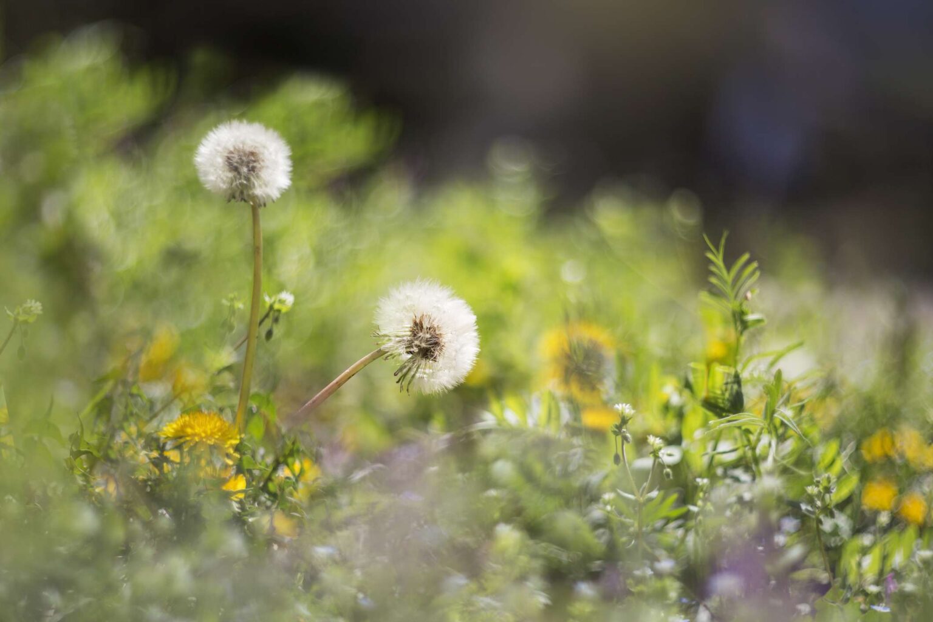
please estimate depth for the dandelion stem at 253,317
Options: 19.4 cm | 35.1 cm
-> 35.1 cm
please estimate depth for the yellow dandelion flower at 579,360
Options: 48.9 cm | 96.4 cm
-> 48.9 cm
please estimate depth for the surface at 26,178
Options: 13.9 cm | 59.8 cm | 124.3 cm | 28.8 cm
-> 59.8 cm
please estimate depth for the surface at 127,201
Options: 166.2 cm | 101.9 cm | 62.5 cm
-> 62.5 cm
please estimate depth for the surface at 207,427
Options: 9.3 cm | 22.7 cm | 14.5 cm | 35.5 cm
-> 35.5 cm
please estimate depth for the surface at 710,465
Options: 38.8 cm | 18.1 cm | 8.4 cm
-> 38.8 cm
